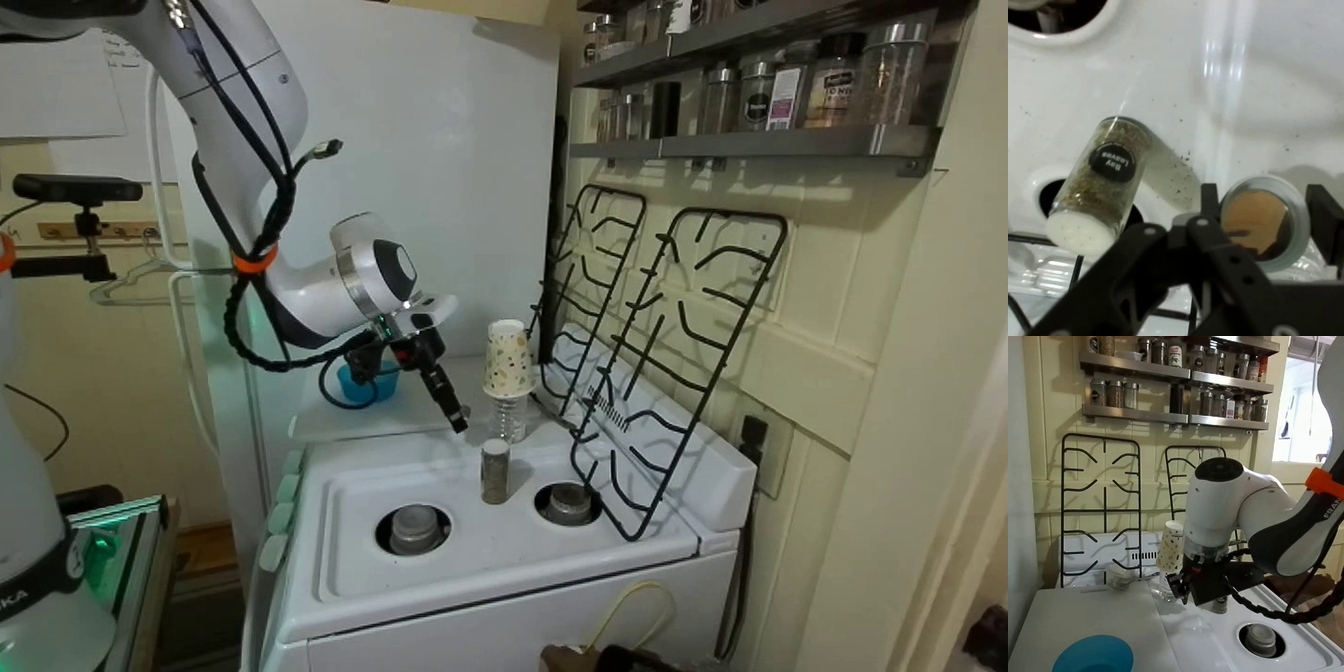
Query: Compute the depth of the lid at (1268, 224) in camera coordinates. In mm, please. Reply in plain English.
Result: I'd say 168 millimetres.
Query: How far is the surface at (1337, 192) from me, looking through this camera? In mm, please. Reply in plain English.
Result: 222 millimetres.
Query: From this vantage point, how far off is the surface at (1175, 92)? In mm, please. Reply in plain English.
Result: Depth: 221 millimetres.
Query: Measure how far the surface at (1160, 194) and the lid at (1268, 224) are from each other. In mm, please. Reply in plain English.
Result: Straight line: 142 millimetres.
